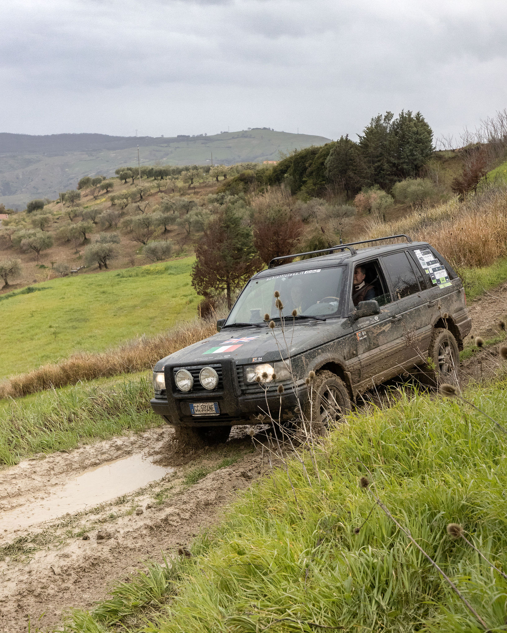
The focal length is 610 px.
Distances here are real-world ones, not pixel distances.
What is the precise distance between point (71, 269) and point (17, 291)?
1277 cm

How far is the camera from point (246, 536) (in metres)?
3.63

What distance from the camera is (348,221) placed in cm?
4818

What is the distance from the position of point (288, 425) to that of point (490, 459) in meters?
3.13

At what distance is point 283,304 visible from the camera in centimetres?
678

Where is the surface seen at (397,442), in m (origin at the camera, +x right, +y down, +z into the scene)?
(1.05, 0.93, 4.44)

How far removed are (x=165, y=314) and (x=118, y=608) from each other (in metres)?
31.0

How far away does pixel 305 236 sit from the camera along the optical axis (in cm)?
4638

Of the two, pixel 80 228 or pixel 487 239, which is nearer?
pixel 487 239

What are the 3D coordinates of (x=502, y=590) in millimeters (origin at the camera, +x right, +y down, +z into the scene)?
(929, 1024, 2259)

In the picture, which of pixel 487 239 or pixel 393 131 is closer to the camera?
pixel 487 239

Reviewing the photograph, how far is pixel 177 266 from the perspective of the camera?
1976 inches

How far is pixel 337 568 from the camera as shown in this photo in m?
2.89

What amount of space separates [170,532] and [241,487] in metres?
0.84

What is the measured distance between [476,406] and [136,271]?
48.0 meters

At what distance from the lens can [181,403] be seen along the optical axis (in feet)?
21.1

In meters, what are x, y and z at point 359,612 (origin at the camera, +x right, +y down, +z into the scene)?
(0.45, 1.28, 2.62)

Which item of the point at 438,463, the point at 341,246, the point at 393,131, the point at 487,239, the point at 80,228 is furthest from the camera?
the point at 80,228

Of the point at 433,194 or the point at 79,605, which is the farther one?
the point at 433,194

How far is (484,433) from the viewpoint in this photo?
3.99m

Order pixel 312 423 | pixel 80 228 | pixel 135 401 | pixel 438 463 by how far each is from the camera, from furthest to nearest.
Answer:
pixel 80 228 > pixel 135 401 > pixel 312 423 > pixel 438 463

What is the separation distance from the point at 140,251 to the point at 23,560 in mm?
59866

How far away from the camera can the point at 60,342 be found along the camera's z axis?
3122 cm
